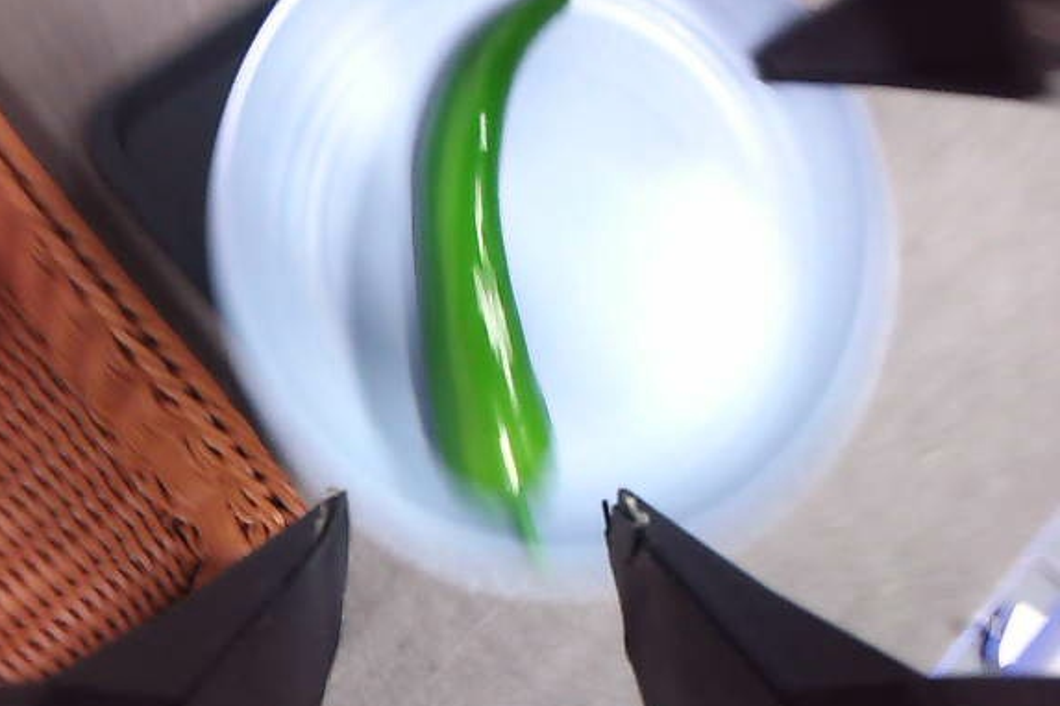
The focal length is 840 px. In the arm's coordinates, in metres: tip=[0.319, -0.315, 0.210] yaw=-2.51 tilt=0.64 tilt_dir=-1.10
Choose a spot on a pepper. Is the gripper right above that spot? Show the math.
Pepper: pixel (454, 302)
Going straight down, the gripper lands at: (422, 555)
Error right in the picture ≈ 0.005 m
Error up in the picture ≈ 0.077 m
Picture right, in the arm's axes = (cos(yaw), sin(yaw)) = (cos(-2.51), sin(-2.51)) = (-0.807, -0.590)
Picture up, in the arm's axes = (-sin(yaw), cos(yaw)) = (0.590, -0.807)
Move = error right × picture right + error up × picture up = 0.005 × (-0.807, -0.590) + 0.077 × (0.590, -0.807) = (0.041, -0.065) m
Target = tip + move = (0.319, -0.315) + (0.041, -0.065) = (0.360, -0.380) m
Distance to move = √(0.041² + (-0.065)²) = 0.077 m
Lined up (within 0.02 m)? 0.077 ≥ 0.02, so no
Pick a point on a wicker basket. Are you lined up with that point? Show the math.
Wicker basket: pixel (74, 477)
Going straight down, the gripper lands at: (422, 555)
Error right in the picture ≈ -0.121 m
Error up in the picture ≈ 0.025 m
Picture right, in the arm's axes = (cos(yaw), sin(yaw)) = (cos(-2.51), sin(-2.51)) = (-0.807, -0.590)
Picture up, in the arm's axes = (-sin(yaw), cos(yaw)) = (0.590, -0.807)
Move = error right × picture right + error up × picture up = -0.121 × (-0.807, -0.590) + 0.025 × (0.590, -0.807) = (0.112, 0.051) m
Target = tip + move = (0.319, -0.315) + (0.112, 0.051) = (0.431, -0.264) m
Distance to move = √(0.112² + 0.051²) = 0.123 m
Lined up (within 0.02 m)? 0.123 ≥ 0.02, so no
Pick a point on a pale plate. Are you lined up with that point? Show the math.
Pale plate: pixel (700, 243)
Going straight down, the gripper lands at: (422, 555)
Error right in the picture ≈ 0.105 m
Error up in the picture ≈ 0.119 m
Picture right, in the arm's axes = (cos(yaw), sin(yaw)) = (cos(-2.51), sin(-2.51)) = (-0.807, -0.590)
Picture up, in the arm's axes = (-sin(yaw), cos(yaw)) = (0.590, -0.807)
Move = error right × picture right + error up × picture up = 0.105 × (-0.807, -0.590) + 0.119 × (0.590, -0.807) = (-0.015, -0.158) m
Target = tip + move = (0.319, -0.315) + (-0.015, -0.158) = (0.304, -0.473) m
Distance to move = √((-0.015)² + (-0.158)²) = 0.159 m
Lined up (within 0.02 m)? 0.159 ≥ 0.02, so no
